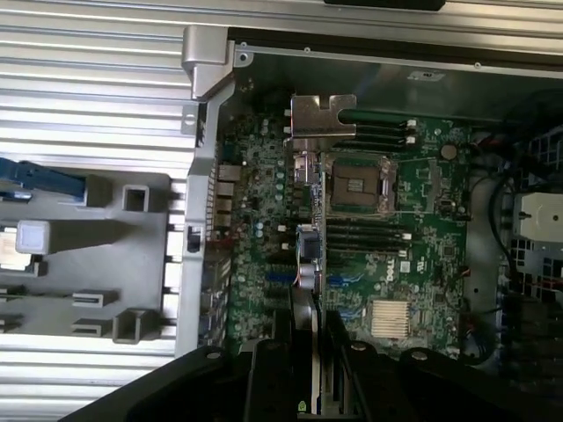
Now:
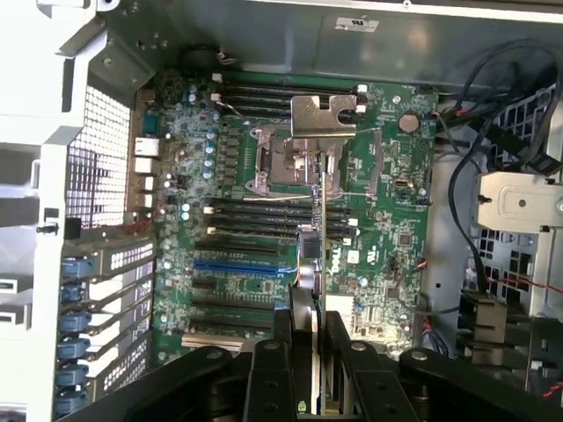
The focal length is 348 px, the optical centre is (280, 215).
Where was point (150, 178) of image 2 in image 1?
[229, 200]
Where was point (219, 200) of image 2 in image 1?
[289, 219]
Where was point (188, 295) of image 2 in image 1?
[260, 305]
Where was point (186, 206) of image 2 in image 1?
[260, 224]
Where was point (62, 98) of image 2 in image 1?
[196, 135]
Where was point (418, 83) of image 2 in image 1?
[455, 119]
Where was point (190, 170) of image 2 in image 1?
[261, 192]
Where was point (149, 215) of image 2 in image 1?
[227, 233]
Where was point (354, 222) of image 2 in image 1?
[408, 237]
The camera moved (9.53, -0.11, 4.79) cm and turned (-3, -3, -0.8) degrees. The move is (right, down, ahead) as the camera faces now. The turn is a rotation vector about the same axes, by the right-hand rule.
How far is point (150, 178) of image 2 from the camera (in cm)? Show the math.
In image 1: (229, 200)
Lens distortion: small
Corrected for the turn = (229, 200) rotated by (3, 3, 0.8) degrees = (248, 181)
Disparity in x = 248 − 150 = 98 px
Pixels from centre = 248 − 280 = -32 px
Depth = (focal length × move right − pixels from centre × move ahead) / disparity = (348 × 9.53 − (-32) × 4.79) / 98 = (3316.44 − (-153.28)) / 98 = 3469.72 / 98 = 35.4 cm
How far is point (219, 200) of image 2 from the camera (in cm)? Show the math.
In image 1: (289, 219)
Lens distortion: small
Corrected for the turn = (289, 219) rotated by (3, 3, 0.8) degrees = (307, 201)
Disparity in x = 307 − 219 = 88 px
Pixels from centre = 307 − 280 = 27 px
Depth = (focal length × move right − pixels from centre × move ahead) / disparity = (348 × 9.53 − 27 × 4.79) / 88 = (3316.44 − 129.33) / 88 = 3187.11 / 88 = 36.2 cm
